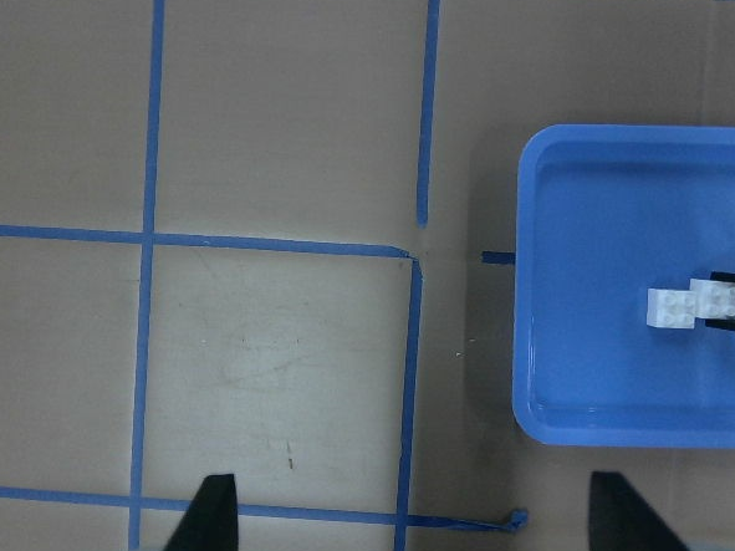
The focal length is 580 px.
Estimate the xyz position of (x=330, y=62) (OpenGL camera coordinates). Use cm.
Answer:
(-3.3, 18.8, -50.8)

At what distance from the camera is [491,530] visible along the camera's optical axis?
1.703 ft

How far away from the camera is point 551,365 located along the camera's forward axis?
51.0cm

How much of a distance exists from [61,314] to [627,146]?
0.516 meters

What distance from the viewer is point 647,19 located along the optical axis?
49.8cm

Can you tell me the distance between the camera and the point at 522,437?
1.689 ft

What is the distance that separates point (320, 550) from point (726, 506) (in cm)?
36.6

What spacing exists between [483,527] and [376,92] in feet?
1.313

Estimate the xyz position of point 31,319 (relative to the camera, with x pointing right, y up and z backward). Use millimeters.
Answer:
(-304, -39, -525)

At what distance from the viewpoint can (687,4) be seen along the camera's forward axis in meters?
0.496

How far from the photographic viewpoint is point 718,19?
49.6 cm

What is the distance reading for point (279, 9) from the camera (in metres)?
0.507

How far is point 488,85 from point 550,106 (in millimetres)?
57

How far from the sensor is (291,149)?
512 millimetres

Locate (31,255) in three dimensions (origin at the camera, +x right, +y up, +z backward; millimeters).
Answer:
(-303, 18, -522)

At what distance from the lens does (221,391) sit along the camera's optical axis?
1.712 ft

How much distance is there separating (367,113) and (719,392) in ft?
1.301

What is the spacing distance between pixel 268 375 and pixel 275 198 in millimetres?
159
